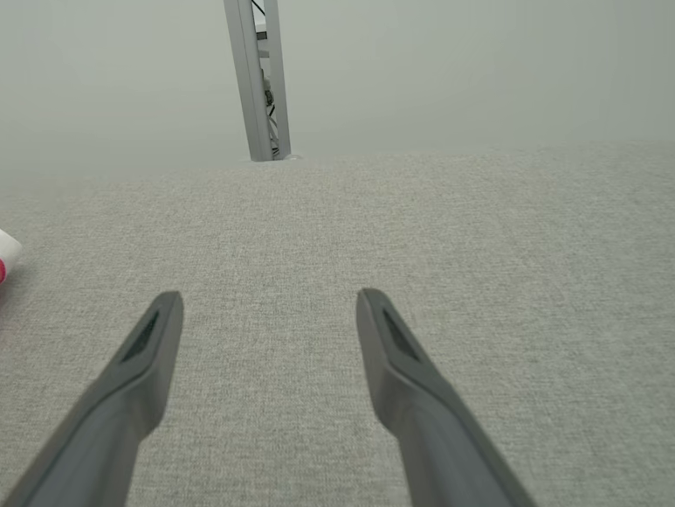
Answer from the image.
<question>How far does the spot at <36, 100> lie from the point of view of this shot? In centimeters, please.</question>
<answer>around 58.7 cm</answer>
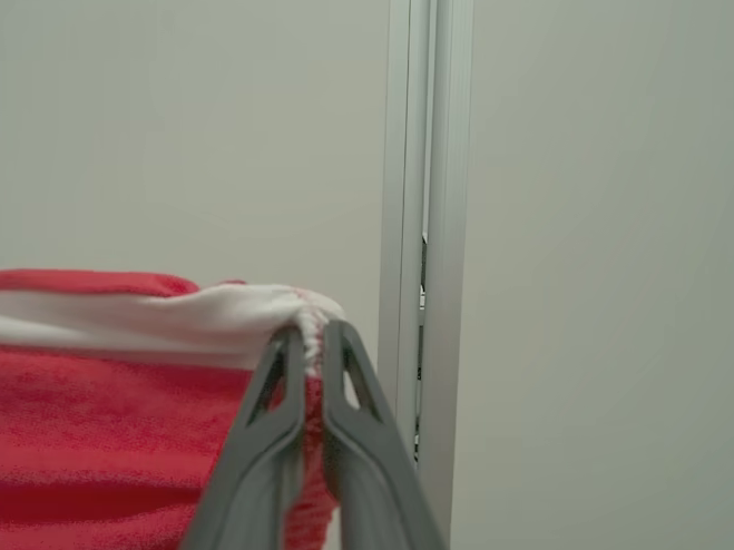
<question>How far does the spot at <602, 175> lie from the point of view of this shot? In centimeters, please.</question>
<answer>around 48.4 cm</answer>
